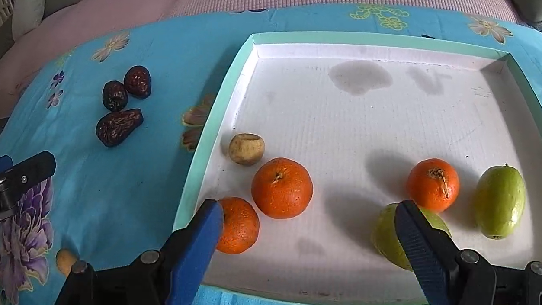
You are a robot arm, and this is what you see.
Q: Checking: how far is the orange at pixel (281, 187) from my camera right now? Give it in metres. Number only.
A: 0.152
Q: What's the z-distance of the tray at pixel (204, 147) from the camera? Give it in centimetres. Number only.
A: 18.2
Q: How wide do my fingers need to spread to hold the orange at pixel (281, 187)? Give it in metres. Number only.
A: 0.038
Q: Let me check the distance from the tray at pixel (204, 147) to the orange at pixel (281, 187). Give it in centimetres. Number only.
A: 7.0
